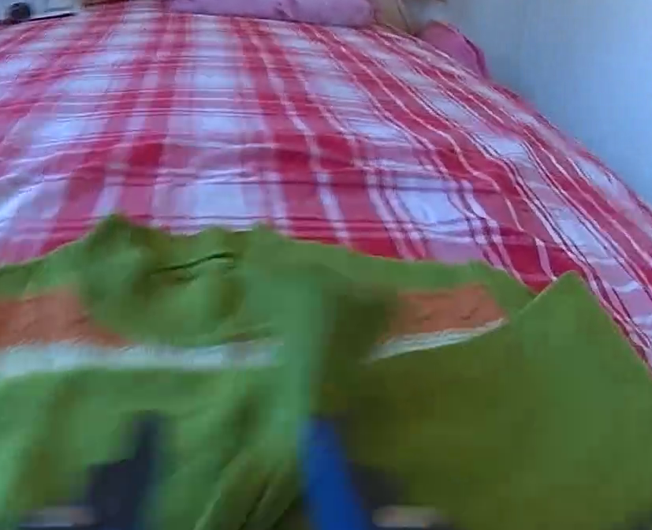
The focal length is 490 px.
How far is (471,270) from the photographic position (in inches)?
12.00

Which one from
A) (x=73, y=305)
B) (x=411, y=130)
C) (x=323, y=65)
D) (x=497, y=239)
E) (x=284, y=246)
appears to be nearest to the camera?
(x=73, y=305)

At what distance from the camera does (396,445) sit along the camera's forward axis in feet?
0.600

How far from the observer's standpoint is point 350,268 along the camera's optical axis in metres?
0.283

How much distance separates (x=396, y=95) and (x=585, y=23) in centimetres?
142.3

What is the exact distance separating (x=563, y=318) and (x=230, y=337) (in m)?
0.180

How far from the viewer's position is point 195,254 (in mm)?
264

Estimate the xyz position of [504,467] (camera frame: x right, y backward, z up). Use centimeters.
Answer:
(7.8, -17.9, -8.1)

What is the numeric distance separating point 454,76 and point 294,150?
59.9 centimetres

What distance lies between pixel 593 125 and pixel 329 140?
1558mm

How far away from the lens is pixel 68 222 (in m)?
0.286

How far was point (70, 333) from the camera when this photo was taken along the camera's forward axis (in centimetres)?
20.1

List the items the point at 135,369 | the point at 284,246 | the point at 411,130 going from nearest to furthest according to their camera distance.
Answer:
the point at 135,369
the point at 284,246
the point at 411,130

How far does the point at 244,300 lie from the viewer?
23.9 cm

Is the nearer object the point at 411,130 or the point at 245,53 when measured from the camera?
the point at 411,130

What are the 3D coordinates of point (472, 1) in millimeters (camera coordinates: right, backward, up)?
(629, -1662, 1043)

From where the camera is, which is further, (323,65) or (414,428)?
(323,65)

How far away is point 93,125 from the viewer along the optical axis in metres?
0.424

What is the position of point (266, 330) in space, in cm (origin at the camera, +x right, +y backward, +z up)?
(-2.8, -22.4, -3.1)

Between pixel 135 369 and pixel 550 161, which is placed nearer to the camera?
pixel 135 369

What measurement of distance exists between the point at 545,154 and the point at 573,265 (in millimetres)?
277

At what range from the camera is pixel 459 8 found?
166.5 cm

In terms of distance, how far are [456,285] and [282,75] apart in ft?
1.544
